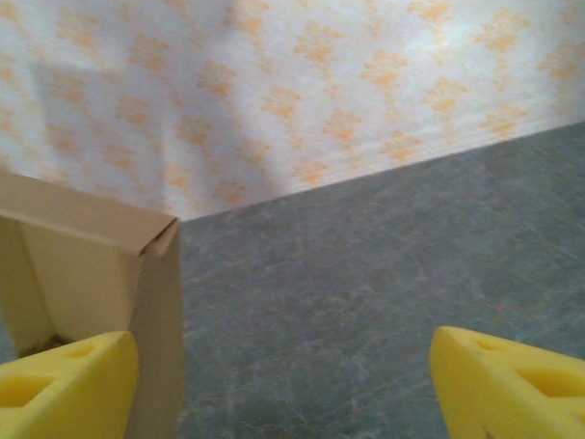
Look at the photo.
[request] Along the approach direction, how far must the gripper still advance to reach the box @ (84, 265)?
1. 17.2 cm 2. 11.6 cm
[reply] 1
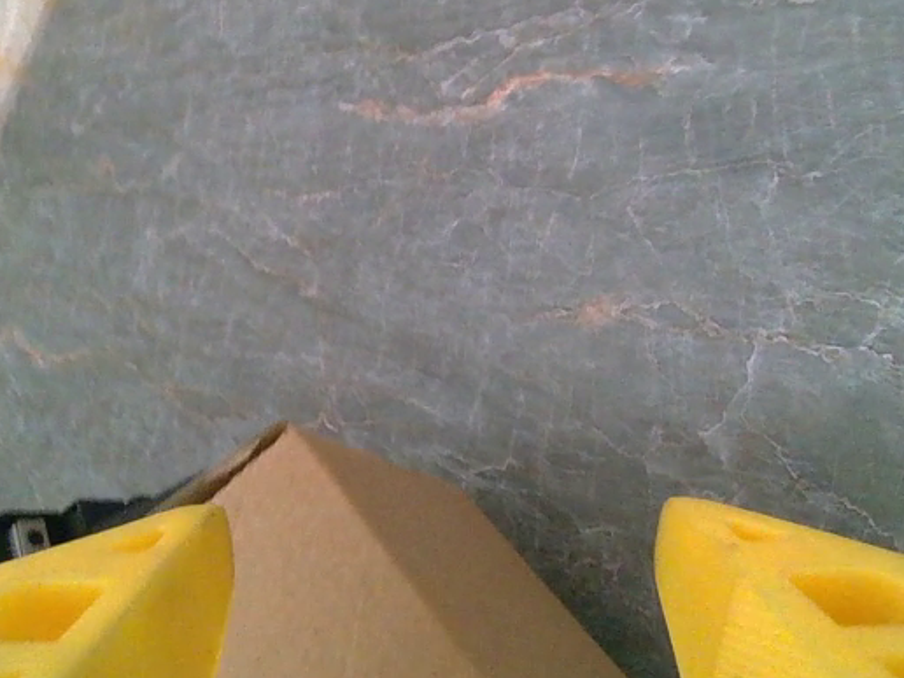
[request] Along the approach direction, how far must the gripper still advance to reach the box @ (379, 579), in cm?
[reply] 1.9 cm.
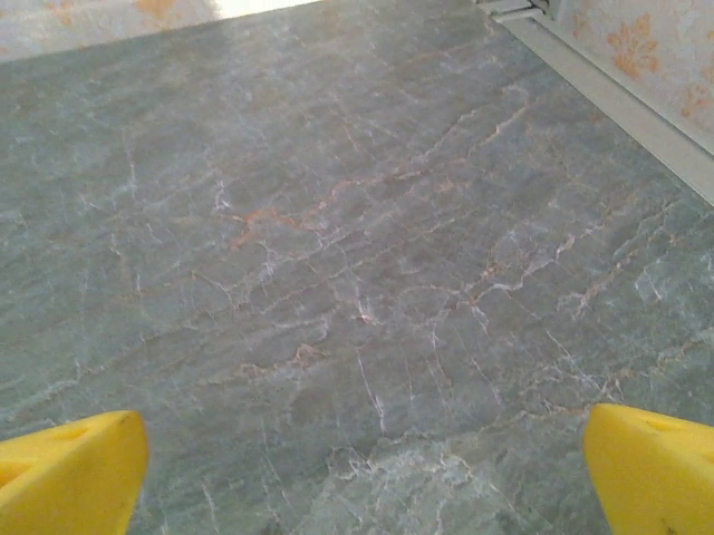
[request] Along the approach direction, how far must the gripper still advance to reach the metal rail @ (608, 84)?
1. 25.7 cm 2. 49.5 cm
[reply] 1
